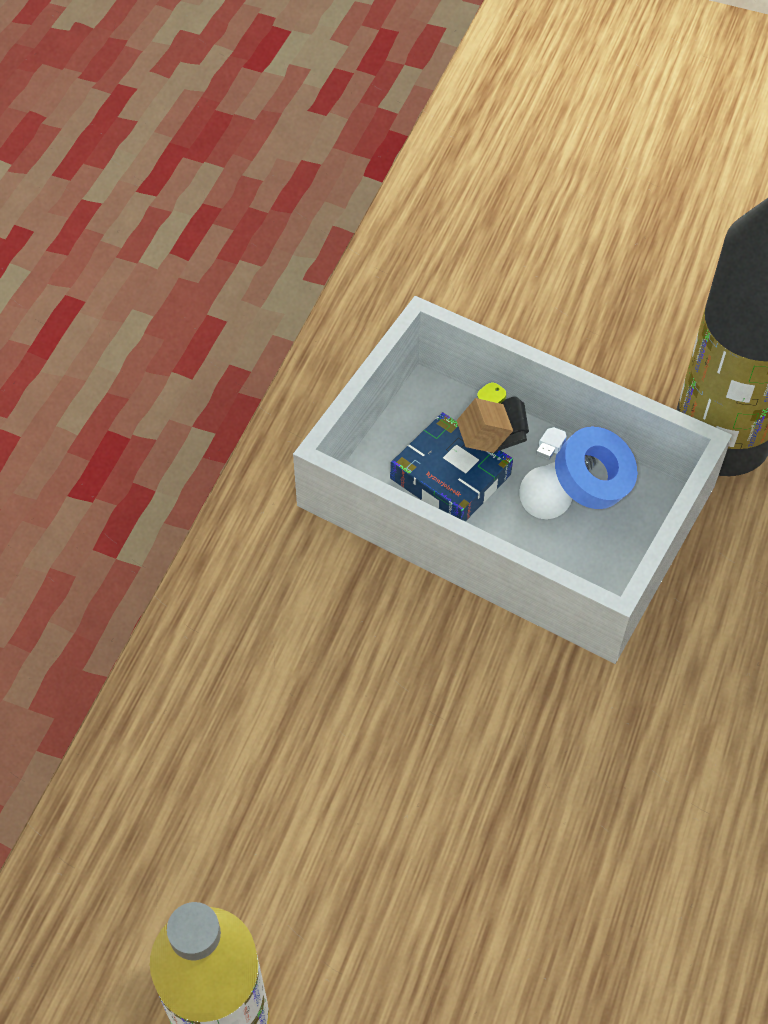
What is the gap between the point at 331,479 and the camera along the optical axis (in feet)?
3.850

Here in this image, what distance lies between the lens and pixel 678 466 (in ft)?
4.051

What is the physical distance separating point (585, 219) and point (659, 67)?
9.78 inches

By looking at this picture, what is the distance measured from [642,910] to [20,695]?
1335 mm

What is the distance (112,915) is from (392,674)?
280 millimetres

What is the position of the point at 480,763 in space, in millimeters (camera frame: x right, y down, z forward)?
(74, 192, 1106)

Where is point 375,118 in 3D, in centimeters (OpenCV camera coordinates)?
(-1.7, -78.1, 287.4)

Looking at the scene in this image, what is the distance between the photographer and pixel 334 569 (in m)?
1.202

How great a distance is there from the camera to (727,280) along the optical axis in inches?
43.02

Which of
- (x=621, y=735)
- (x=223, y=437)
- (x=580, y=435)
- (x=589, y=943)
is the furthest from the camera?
(x=223, y=437)

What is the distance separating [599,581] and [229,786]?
1.133 feet

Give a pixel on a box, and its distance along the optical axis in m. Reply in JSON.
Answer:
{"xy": [449, 469], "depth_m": 1.225}

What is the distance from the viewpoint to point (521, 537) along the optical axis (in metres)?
1.218

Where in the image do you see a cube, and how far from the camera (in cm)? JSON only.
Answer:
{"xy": [484, 425], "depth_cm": 118.5}

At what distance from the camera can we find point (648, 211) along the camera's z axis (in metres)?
1.437

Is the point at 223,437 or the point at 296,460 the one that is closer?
the point at 296,460

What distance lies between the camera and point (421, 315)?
1266 millimetres

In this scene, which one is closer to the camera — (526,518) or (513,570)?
(513,570)

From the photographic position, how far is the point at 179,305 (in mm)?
2596
